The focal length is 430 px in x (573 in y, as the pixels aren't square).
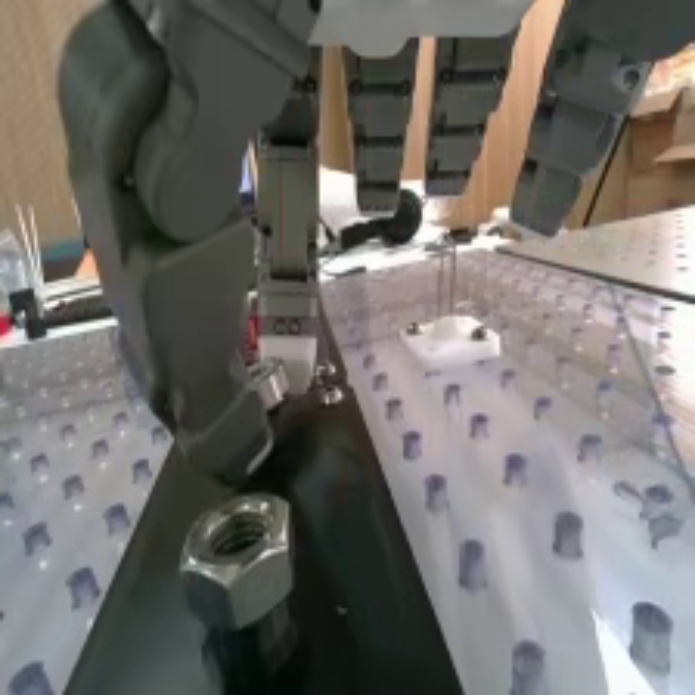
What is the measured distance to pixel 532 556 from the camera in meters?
0.096

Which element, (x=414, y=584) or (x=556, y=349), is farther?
(x=556, y=349)

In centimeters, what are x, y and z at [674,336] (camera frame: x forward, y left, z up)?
(18.3, -14.0, 0.3)

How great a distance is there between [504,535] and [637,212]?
3338mm

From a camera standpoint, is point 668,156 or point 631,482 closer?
point 631,482

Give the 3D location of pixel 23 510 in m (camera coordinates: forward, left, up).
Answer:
(0.146, 0.114, -0.043)

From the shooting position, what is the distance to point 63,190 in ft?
7.848

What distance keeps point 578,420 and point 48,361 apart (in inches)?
13.74

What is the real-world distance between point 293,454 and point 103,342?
0.890 ft

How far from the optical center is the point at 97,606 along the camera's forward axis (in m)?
0.104

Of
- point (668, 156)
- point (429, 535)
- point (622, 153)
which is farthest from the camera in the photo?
point (622, 153)

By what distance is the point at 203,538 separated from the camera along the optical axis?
76 millimetres

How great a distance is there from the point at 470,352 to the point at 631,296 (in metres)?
0.113

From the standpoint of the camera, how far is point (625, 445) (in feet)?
0.410

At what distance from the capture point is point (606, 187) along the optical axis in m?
2.837

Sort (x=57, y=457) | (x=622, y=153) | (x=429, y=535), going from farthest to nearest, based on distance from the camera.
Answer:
(x=622, y=153)
(x=57, y=457)
(x=429, y=535)

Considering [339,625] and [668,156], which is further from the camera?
[668,156]

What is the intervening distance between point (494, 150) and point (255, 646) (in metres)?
2.841

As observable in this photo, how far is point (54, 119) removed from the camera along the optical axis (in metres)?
2.339

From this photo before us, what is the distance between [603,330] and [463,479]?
0.399ft

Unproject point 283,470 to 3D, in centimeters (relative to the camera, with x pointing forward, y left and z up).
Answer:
(12.6, 2.0, -2.8)

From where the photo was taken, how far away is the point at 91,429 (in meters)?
0.195

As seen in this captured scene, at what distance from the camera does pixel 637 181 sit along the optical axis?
9.075ft
